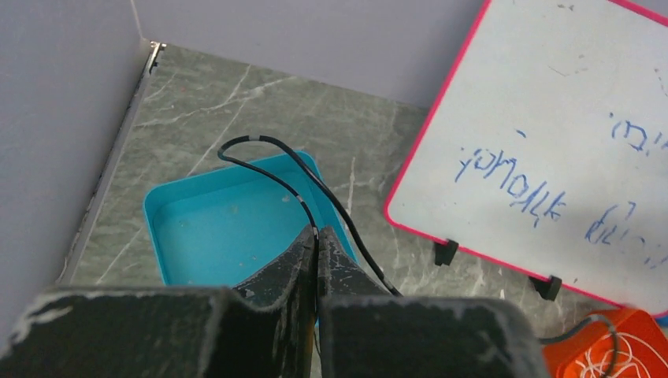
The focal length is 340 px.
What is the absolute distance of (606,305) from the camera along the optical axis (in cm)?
48.8

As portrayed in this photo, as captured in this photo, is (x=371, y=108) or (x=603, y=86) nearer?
(x=603, y=86)

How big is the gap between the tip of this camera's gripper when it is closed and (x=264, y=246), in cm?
25.8

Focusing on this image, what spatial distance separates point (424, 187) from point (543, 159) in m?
0.132

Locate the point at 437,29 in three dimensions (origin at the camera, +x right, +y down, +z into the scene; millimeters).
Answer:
(131, -203, 425)

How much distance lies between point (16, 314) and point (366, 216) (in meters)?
0.359

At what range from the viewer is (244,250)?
385 millimetres

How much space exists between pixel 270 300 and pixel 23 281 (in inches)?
13.61

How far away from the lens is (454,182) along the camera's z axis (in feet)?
1.288

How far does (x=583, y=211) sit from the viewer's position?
15.62 inches

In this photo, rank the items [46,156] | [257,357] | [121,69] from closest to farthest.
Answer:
[257,357]
[46,156]
[121,69]

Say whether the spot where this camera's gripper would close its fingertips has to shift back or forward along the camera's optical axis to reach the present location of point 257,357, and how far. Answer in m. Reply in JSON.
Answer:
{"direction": "back", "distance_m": 0.102}

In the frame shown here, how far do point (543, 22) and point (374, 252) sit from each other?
0.982 feet

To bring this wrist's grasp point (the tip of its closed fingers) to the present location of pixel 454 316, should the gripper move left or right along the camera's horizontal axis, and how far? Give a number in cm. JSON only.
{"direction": "right", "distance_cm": 1.8}

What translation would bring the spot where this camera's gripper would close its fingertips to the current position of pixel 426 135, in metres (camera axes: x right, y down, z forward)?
(0.108, -0.078, 0.223)

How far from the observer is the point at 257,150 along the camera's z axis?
43.9cm

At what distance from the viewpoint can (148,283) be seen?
34.9 centimetres

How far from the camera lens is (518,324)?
3.3cm

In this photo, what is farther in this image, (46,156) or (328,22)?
(328,22)

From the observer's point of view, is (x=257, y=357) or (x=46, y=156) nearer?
(x=257, y=357)

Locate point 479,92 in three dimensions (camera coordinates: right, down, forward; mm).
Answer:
(151, -102, 350)

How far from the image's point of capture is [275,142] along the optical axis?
1.471 ft

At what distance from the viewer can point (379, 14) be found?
0.413 meters

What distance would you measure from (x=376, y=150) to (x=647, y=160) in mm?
305

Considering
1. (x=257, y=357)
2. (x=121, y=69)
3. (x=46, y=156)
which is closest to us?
(x=257, y=357)

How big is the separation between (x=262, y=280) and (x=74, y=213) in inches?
14.74

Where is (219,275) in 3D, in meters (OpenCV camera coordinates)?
(-0.123, 0.091, 0.367)
